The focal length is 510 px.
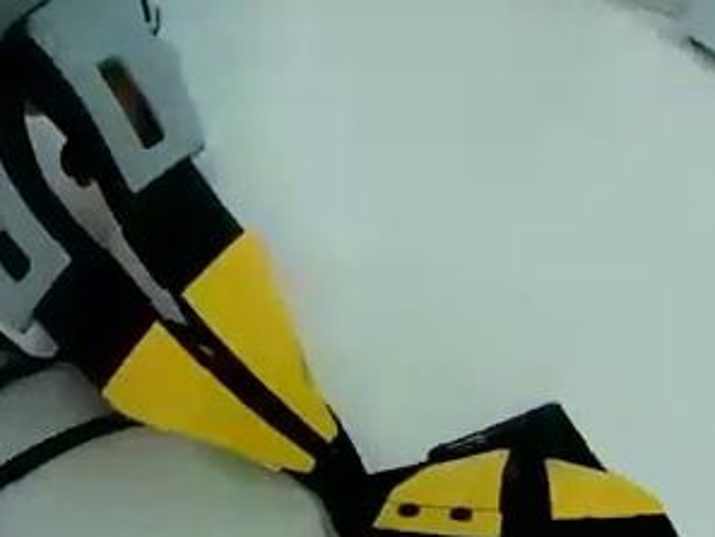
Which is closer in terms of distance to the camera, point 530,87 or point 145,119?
point 145,119

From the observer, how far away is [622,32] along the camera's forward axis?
0.49 m

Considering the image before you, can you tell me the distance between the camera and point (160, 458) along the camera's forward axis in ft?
0.40

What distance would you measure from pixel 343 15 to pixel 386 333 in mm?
279

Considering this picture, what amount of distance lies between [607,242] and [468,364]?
9.9 centimetres

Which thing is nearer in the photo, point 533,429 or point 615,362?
point 533,429

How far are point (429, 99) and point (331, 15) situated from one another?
0.13m

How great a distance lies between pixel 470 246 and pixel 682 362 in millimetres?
92

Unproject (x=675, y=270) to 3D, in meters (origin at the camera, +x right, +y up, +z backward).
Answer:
(0.138, -0.003, -0.193)

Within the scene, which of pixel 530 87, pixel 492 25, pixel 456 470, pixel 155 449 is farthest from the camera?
pixel 492 25

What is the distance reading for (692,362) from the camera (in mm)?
157

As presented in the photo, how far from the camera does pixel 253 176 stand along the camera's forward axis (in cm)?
20.2

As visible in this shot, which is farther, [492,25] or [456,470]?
[492,25]

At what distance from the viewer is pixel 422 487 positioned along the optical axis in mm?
92

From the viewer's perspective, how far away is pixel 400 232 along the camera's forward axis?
191 millimetres

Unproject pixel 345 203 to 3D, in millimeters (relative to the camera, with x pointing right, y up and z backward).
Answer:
(-5, 25, -199)

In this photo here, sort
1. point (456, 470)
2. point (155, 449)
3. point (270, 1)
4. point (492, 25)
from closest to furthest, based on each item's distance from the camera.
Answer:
point (456, 470) < point (155, 449) < point (270, 1) < point (492, 25)

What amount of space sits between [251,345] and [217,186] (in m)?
0.11

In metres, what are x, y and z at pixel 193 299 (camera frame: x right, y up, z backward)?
(-0.035, -0.007, -0.104)

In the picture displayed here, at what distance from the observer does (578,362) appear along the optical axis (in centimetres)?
15.5

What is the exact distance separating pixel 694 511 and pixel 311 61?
28.6 centimetres

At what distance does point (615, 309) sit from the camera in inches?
6.84

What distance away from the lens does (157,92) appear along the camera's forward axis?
4.23 inches
